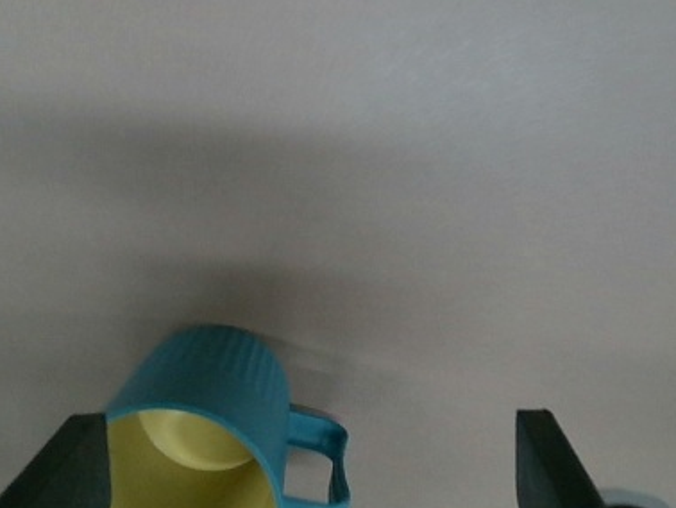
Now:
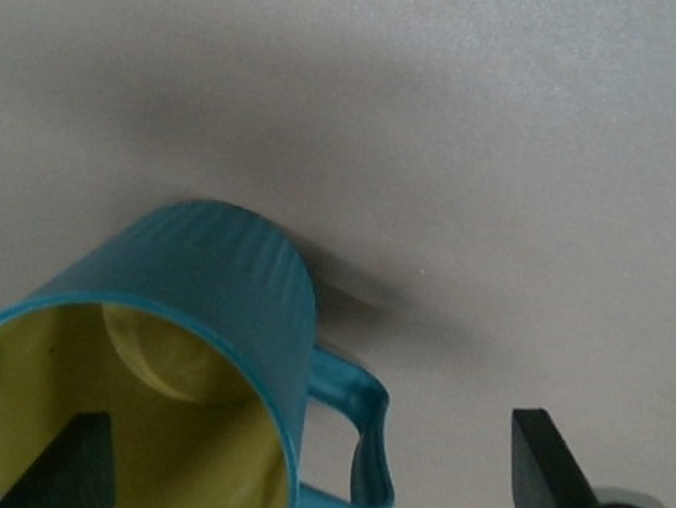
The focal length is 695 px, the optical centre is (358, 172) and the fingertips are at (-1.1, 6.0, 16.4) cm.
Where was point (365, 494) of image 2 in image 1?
[334, 496]
